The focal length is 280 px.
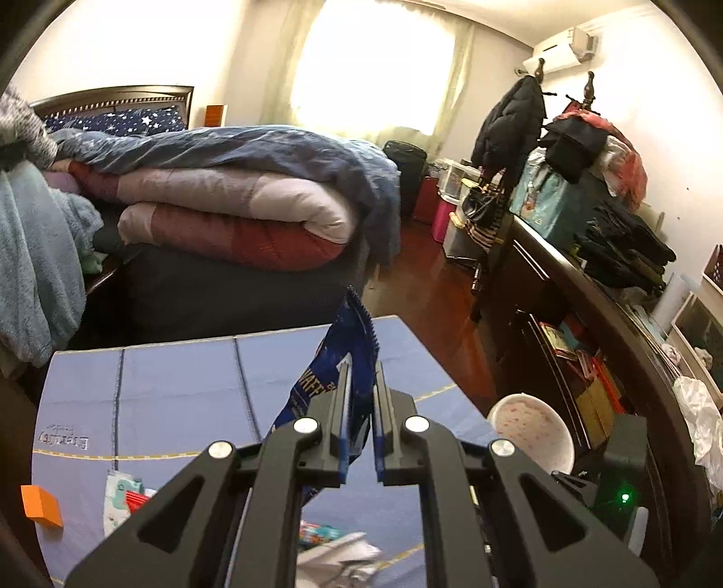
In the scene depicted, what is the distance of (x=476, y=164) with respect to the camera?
144.9 cm

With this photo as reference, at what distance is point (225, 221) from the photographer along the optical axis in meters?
0.449

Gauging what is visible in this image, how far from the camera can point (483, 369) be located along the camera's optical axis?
3.867 feet

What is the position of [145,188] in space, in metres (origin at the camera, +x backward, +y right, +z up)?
(-0.419, -0.460, 0.237)

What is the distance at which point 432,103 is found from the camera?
2.272 metres

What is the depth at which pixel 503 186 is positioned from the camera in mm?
1480

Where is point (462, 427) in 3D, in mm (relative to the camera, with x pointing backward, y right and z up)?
(-308, 126, -159)

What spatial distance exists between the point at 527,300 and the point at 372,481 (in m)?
1.002

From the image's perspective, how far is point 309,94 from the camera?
7.575 ft

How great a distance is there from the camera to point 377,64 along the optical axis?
6.831 feet

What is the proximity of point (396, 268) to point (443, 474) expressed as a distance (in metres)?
1.756

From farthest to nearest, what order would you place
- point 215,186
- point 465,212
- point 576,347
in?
1. point 465,212
2. point 576,347
3. point 215,186

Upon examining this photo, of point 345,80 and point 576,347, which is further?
point 345,80

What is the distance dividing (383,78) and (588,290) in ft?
9.048

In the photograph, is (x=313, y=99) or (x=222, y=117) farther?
(x=313, y=99)

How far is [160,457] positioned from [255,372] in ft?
0.516

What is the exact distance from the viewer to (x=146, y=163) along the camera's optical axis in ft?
1.345

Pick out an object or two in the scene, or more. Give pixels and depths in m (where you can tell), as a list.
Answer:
- cluttered dark dresser (609, 289)
- blue table (180, 385): 0.258 m
- dark blue snack wrapper (329, 362)
